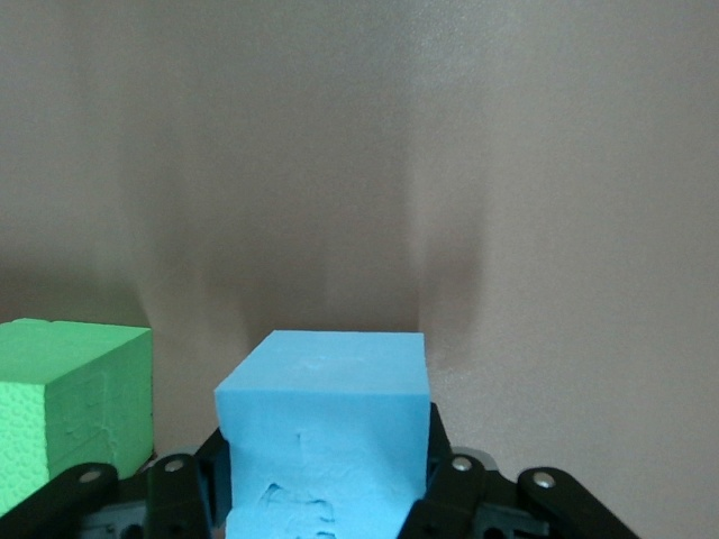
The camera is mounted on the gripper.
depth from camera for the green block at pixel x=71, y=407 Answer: 6 in.
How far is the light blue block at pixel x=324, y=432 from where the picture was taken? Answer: 5 in.
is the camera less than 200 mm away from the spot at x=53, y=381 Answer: Yep.
